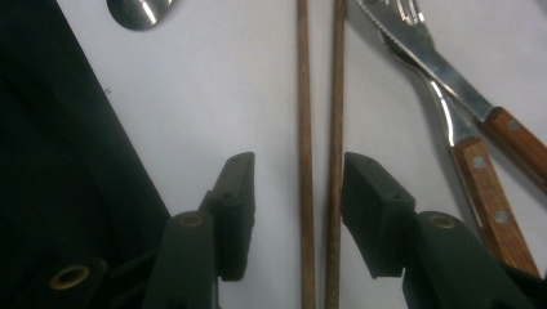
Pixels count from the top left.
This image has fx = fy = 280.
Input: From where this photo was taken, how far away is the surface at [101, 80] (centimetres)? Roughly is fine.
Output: 15
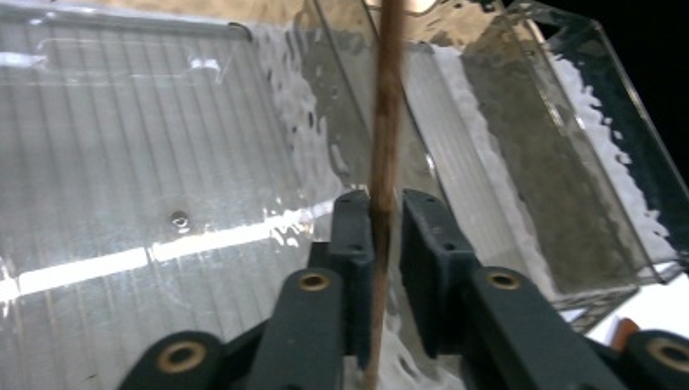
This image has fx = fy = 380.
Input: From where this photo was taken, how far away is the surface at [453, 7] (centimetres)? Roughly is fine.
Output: 32
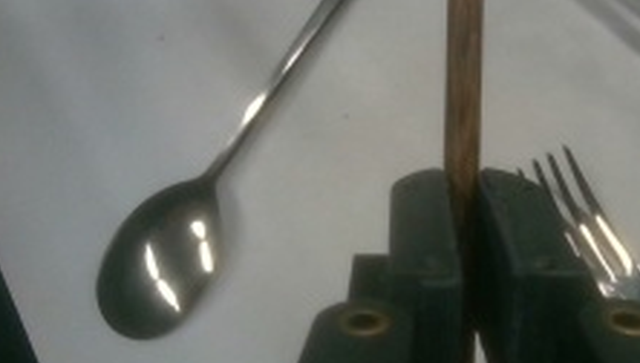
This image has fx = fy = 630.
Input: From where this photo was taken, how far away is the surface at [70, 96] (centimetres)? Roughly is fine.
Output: 24
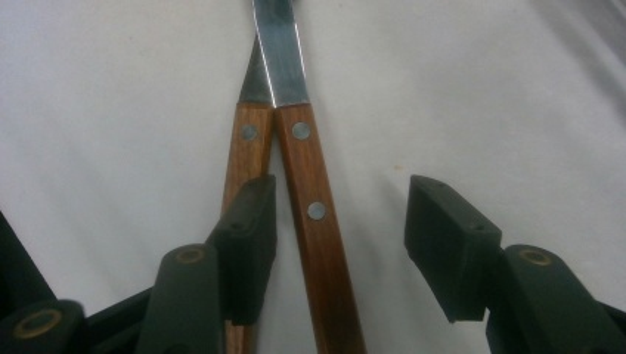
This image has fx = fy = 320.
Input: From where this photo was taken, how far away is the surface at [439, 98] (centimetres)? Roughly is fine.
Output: 12
